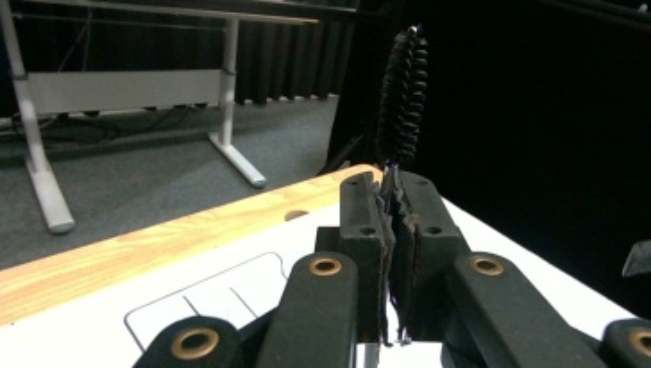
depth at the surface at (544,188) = 118.1 centimeters.
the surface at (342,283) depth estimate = 6.8 centimeters.
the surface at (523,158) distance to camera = 121.7 centimeters.
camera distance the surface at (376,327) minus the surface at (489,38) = -114.5 centimeters.
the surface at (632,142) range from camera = 98.1 centimeters.
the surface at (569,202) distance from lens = 112.8 centimeters.
